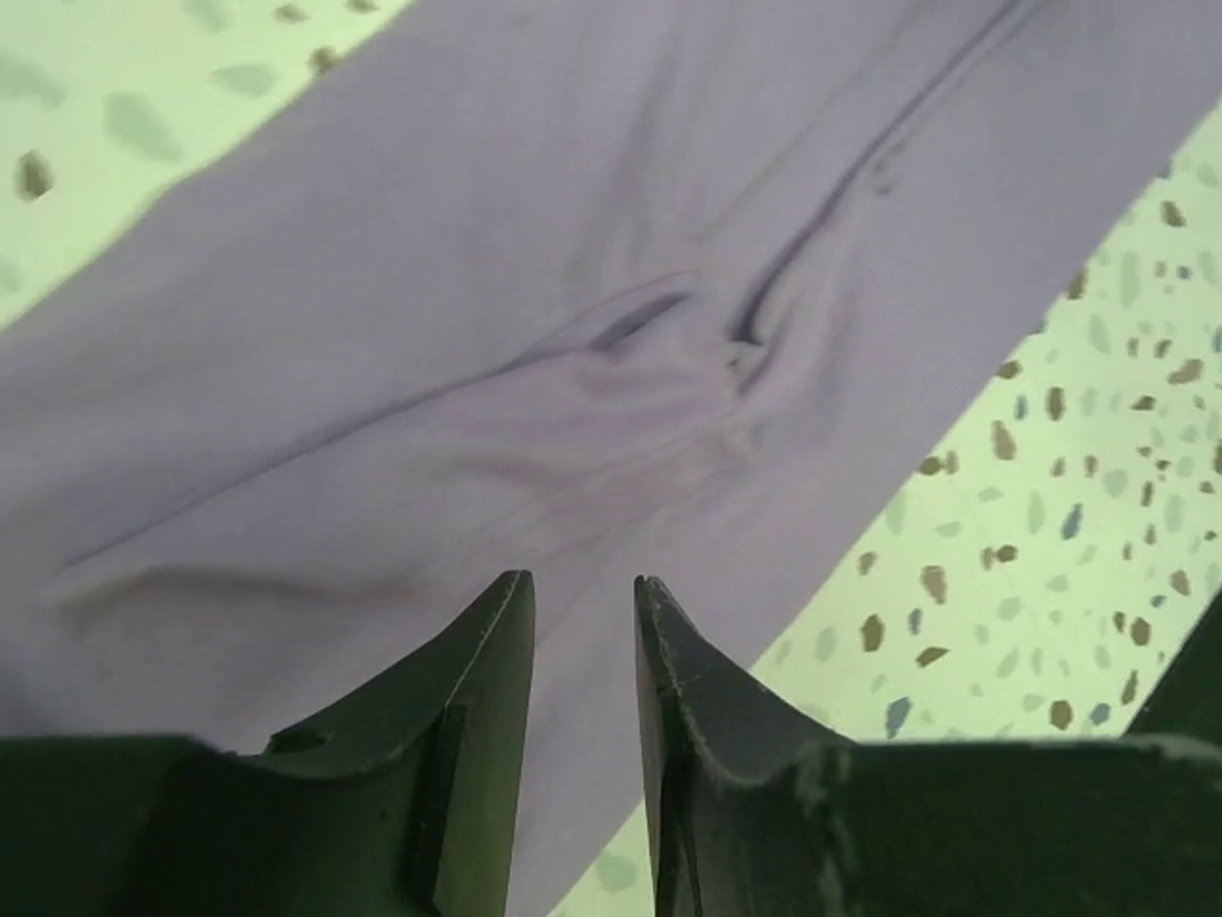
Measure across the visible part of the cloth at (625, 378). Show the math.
Real span: about 24.3 cm
Edges: (295, 103), (839, 557)
Span in the image = sqrt((839 - 295)^2 + (557 - 103)^2) = 709 px
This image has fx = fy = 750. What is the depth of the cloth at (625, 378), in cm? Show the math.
Distance from the camera = focal length * real span / span in the image = 750 * 24.3 / 709 = 25.7 cm
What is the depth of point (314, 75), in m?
0.20
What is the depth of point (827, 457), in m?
0.29
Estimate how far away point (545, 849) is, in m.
0.26
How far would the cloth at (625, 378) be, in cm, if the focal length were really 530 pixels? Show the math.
Distance from the camera = focal length * real span / span in the image = 530 * 24.3 / 709 = 18.2 cm
